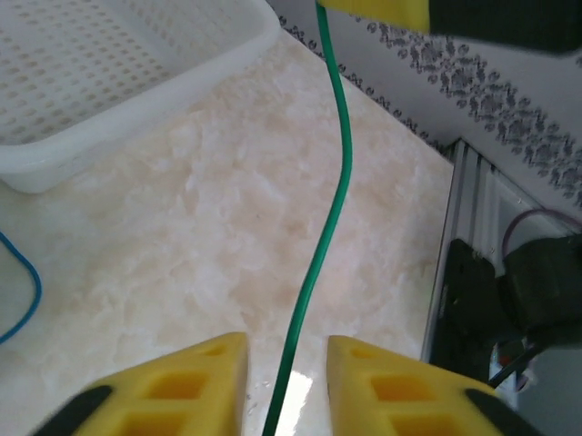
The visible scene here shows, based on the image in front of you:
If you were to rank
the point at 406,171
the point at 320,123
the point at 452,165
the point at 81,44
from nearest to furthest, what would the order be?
the point at 81,44 < the point at 320,123 < the point at 406,171 < the point at 452,165

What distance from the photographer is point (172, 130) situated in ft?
1.10

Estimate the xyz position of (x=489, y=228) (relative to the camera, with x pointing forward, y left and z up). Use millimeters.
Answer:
(504, -290, -11)

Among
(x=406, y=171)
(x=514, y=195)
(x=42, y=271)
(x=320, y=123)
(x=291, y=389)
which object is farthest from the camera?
(x=514, y=195)

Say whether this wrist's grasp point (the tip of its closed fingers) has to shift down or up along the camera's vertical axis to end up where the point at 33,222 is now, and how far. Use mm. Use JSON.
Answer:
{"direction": "up", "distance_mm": 33}

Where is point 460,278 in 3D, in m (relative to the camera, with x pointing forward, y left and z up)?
(0.416, -0.205, -0.067)

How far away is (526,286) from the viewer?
30.2cm

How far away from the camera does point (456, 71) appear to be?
514 mm

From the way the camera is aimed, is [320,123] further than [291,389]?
Yes

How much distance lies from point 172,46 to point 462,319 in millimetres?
407

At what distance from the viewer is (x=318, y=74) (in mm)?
482

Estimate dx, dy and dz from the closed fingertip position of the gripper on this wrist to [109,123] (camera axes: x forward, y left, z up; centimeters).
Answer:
(9.7, 9.5, 8.6)

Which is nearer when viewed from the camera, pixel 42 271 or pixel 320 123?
pixel 42 271

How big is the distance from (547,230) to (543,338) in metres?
0.37

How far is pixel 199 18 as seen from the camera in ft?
1.09

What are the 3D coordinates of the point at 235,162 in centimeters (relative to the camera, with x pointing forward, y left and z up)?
(35.3, 4.9, 5.8)

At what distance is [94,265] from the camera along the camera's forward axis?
25.4cm

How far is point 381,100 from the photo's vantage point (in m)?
0.59

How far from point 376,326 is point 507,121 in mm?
402

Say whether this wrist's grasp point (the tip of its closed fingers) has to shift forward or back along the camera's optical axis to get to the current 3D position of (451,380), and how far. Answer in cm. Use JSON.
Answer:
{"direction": "back", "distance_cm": 2.7}

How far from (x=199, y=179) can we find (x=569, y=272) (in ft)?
1.04

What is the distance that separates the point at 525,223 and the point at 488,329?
0.975 ft

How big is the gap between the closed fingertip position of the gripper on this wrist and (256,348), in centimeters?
20.0

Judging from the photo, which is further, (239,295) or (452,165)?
(452,165)

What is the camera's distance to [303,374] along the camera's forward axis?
0.29m

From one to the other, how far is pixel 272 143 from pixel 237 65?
0.13 meters

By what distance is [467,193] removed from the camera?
51.9cm
